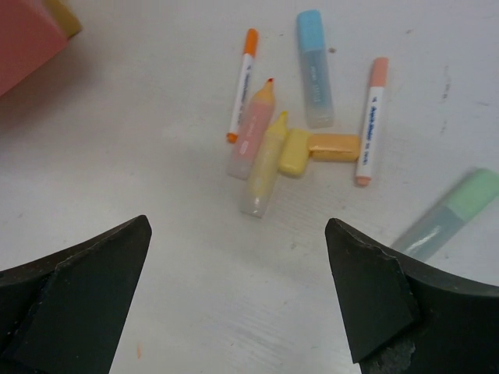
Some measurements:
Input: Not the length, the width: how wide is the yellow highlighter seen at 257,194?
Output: Something like 2.2 cm.
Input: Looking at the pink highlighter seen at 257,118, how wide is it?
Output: The pink highlighter seen at 257,118: about 2.3 cm.
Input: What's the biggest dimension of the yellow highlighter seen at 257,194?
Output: Probably 10.3 cm.
